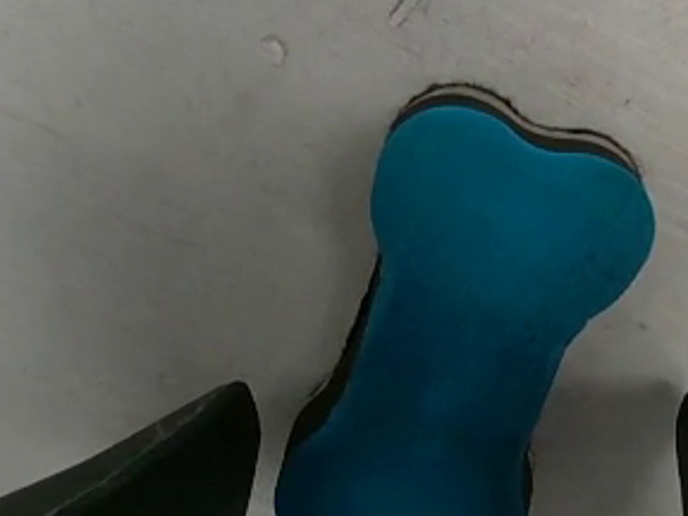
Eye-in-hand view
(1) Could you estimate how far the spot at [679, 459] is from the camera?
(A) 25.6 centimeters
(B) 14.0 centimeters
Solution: B
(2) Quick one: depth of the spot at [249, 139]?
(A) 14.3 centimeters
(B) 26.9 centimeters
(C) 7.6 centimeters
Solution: A
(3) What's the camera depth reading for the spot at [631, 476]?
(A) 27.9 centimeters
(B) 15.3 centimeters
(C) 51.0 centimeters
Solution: B
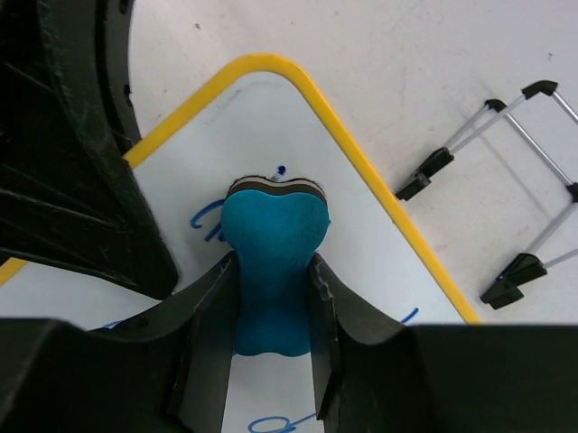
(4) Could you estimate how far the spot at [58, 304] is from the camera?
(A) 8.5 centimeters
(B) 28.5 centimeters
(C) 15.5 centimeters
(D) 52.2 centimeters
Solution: C
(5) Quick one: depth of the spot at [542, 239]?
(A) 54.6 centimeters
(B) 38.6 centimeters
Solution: B
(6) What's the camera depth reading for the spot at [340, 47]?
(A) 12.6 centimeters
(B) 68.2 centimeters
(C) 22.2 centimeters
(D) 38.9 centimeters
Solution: D
